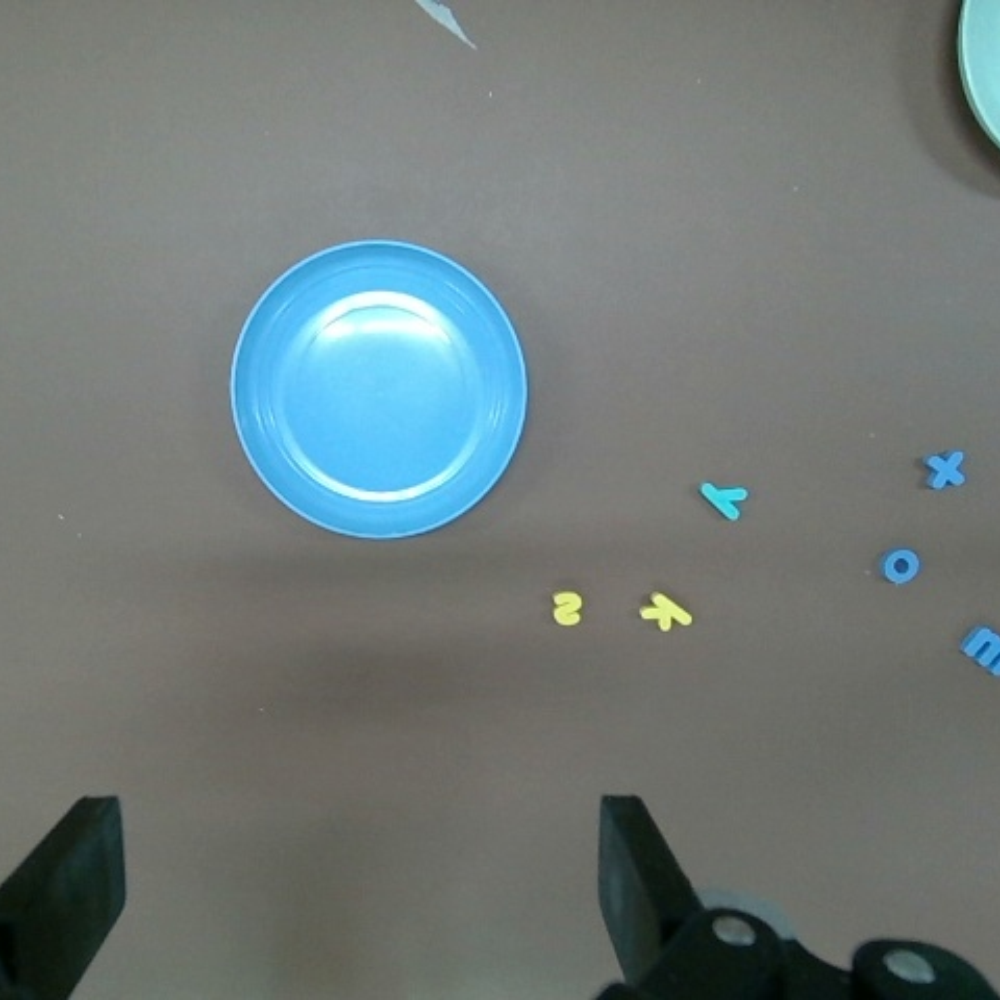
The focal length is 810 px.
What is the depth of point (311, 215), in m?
0.544
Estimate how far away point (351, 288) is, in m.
0.541
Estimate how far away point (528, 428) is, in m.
0.567
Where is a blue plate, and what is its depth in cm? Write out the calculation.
Position in the image: (380, 392)
Endpoints: (232, 390), (528, 390)
Span in pixels = 528 - 232 = 296 px
Physical span: about 19.8 cm
Depth = focal length * physical span / span in pixels = 810 * 19.8 / 296 = 54.2 cm
